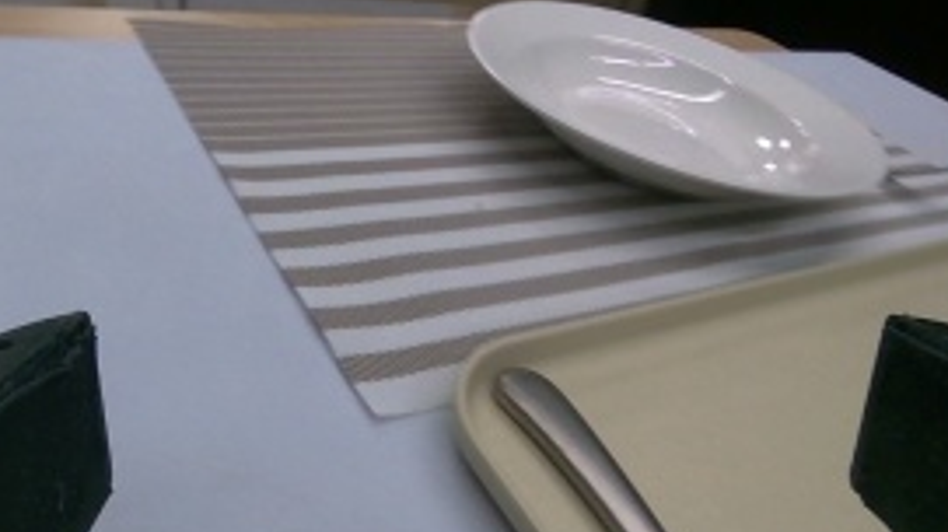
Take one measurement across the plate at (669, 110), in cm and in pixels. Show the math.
True size ≈ 19.6 cm
Edges: (469, 35), (875, 187)
Size in pixels = √((875 - 469)² + (187 - 35)²) = 434 px
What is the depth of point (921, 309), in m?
0.318
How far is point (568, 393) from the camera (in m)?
0.233
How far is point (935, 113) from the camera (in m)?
0.564
